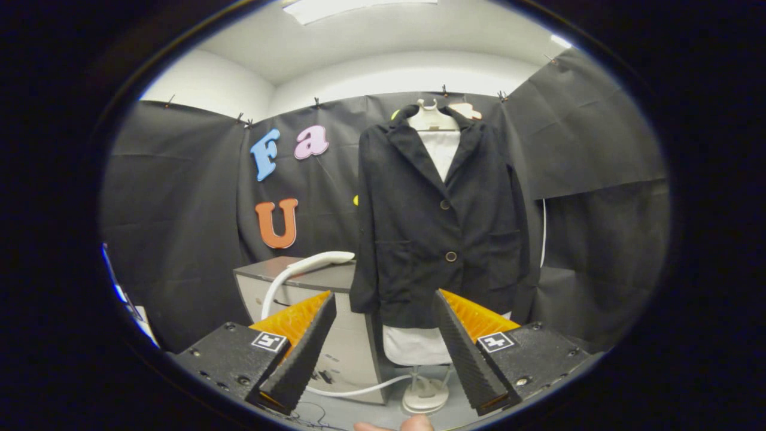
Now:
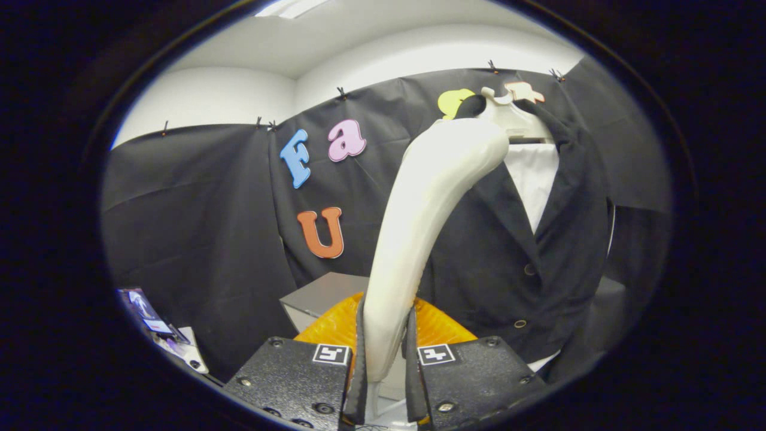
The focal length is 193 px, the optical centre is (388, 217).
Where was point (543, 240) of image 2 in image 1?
[452, 187]
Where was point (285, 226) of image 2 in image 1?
[242, 215]
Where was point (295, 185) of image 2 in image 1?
[259, 178]
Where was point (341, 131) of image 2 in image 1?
[309, 134]
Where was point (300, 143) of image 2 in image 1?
[271, 141]
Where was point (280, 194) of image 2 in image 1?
[243, 186]
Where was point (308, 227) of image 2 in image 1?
[264, 217]
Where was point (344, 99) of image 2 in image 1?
[318, 108]
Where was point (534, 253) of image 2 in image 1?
[445, 194]
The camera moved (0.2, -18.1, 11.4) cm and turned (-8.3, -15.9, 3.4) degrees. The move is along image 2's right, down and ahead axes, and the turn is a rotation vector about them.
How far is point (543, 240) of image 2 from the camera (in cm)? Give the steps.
In image 1: (452, 187)
Lens distortion: too large to triangulate
Depth: about 21.7 cm
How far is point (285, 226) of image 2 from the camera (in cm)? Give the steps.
In image 1: (242, 215)
Lens distortion: too large to triangulate
Depth: about 100.5 cm
